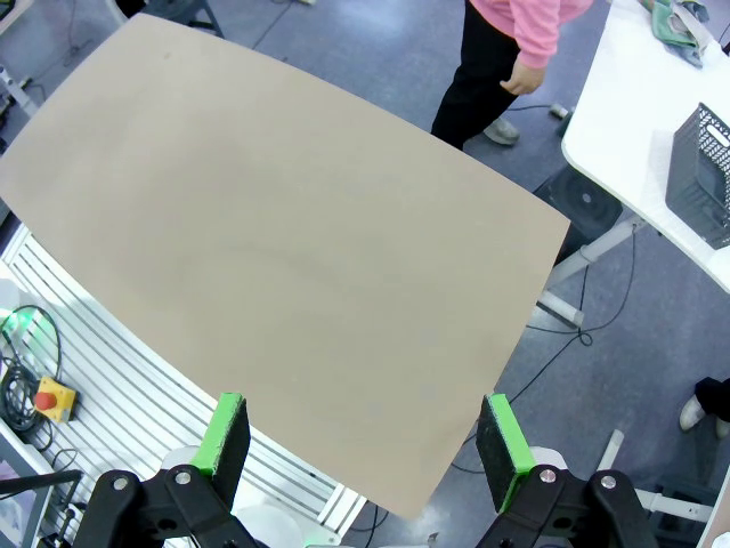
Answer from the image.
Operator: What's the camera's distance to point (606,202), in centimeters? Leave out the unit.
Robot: 125.8
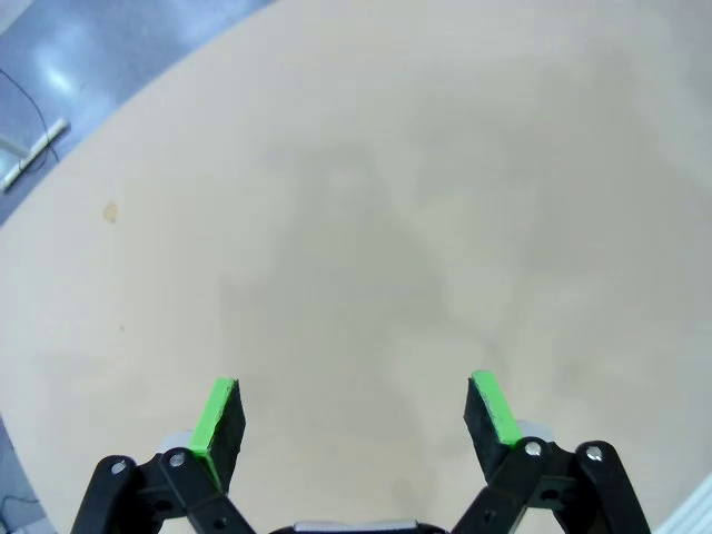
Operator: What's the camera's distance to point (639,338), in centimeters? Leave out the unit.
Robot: 25.4
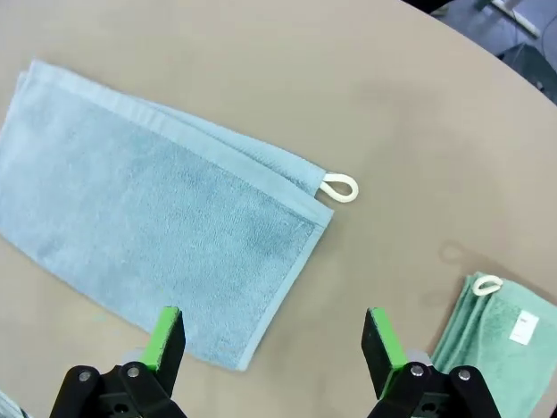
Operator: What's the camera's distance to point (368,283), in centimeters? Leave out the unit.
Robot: 25.6
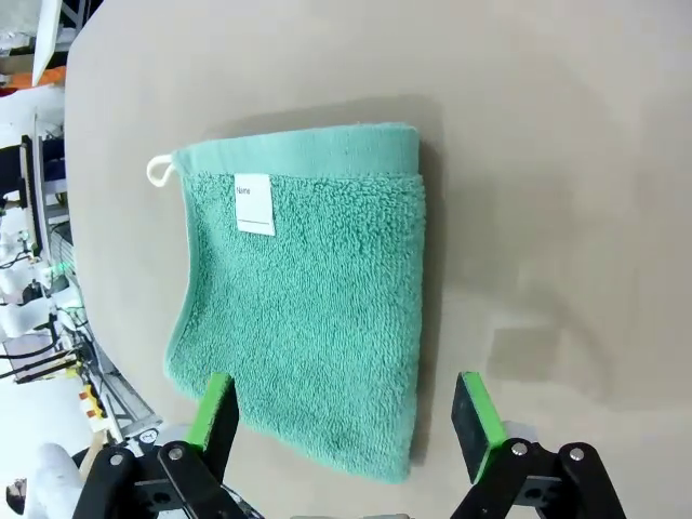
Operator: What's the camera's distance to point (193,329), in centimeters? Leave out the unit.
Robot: 24.4
